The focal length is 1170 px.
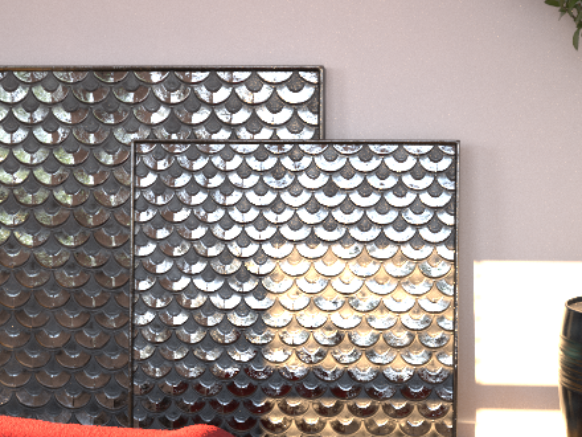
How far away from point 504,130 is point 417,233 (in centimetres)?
46

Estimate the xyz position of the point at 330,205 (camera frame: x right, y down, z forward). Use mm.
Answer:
(121, -39, 3625)

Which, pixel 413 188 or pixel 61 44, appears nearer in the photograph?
pixel 413 188

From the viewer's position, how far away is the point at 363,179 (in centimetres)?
361

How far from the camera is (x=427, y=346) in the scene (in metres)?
3.59

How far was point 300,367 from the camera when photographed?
363cm

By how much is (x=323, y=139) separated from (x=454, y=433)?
0.99m

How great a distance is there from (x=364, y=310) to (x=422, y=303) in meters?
0.18

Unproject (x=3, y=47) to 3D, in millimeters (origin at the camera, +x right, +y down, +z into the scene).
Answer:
(-941, -561, 3868)

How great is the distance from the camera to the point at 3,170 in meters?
3.81

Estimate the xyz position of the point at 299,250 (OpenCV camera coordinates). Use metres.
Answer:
(0.03, 0.10, 3.63)

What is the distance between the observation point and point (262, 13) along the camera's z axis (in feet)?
12.3

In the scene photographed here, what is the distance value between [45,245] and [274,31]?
1.01 meters

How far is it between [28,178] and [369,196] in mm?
1108

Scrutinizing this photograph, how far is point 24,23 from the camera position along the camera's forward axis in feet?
12.6

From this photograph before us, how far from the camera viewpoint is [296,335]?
3632 millimetres

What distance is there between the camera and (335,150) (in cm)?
362

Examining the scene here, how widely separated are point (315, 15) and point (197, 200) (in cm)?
70

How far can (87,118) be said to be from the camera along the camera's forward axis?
12.4 feet
